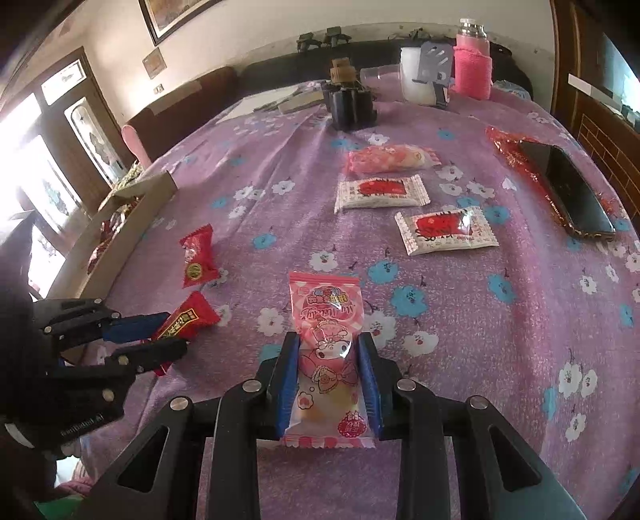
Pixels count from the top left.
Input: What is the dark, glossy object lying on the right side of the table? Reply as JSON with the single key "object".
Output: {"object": "phone"}
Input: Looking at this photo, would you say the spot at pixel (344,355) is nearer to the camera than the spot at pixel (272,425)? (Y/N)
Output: N
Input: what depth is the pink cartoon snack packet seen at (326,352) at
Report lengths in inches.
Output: 4.5
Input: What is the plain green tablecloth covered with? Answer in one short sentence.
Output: The tablecloth isn't plain green; it is purple with white and blue flowers.
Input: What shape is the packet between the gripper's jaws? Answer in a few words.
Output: a tall rectangle
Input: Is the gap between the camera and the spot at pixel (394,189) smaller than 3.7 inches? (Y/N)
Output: N
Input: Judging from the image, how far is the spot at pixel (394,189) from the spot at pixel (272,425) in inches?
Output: 7.3
